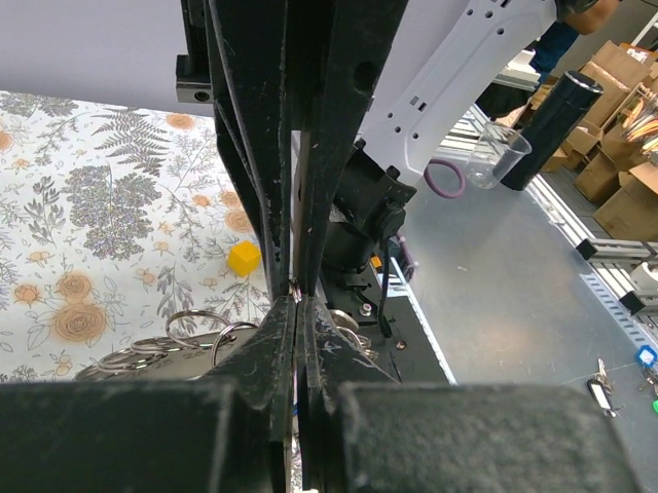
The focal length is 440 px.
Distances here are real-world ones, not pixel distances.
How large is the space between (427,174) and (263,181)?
65.8 cm

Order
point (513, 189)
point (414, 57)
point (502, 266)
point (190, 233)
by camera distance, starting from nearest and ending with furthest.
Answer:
point (190, 233) → point (502, 266) → point (414, 57) → point (513, 189)

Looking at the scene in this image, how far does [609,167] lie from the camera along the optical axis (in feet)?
9.496

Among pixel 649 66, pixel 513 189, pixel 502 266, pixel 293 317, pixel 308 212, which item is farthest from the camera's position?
pixel 649 66

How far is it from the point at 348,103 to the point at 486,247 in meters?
0.602

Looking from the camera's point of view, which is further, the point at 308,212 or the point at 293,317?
the point at 308,212

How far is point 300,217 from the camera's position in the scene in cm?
14.1

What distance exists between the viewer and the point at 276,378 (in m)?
0.078

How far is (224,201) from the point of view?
21.99 inches

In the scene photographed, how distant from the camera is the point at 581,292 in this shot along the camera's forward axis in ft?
2.245

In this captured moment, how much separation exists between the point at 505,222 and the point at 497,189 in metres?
0.097

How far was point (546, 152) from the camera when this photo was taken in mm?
784

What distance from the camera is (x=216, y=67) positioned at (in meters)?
0.145

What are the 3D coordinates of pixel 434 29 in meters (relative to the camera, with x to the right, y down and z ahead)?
(0.176, -0.365, 0.750)

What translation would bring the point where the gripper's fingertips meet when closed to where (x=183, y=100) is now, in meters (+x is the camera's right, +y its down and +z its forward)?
(-0.050, -0.079, 0.027)

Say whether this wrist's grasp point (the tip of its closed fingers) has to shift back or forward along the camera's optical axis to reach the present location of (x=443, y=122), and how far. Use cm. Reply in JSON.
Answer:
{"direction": "forward", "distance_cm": 26.6}

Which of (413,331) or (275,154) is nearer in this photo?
(275,154)

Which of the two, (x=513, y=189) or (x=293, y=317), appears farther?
(x=513, y=189)

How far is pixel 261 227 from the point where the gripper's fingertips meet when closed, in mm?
34

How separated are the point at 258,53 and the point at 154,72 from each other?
604 millimetres

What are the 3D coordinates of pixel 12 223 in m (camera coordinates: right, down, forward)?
(-0.320, -0.024, 0.429)

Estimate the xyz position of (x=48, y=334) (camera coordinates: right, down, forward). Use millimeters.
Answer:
(-241, 76, 366)

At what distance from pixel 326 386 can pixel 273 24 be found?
0.304 feet

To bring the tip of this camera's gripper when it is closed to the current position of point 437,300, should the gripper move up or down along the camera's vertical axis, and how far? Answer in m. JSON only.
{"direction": "down", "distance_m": 0.047}

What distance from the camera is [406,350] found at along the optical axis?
485 mm

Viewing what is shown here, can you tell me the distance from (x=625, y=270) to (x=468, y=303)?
1.278 feet

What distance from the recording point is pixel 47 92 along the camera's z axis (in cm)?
60.6
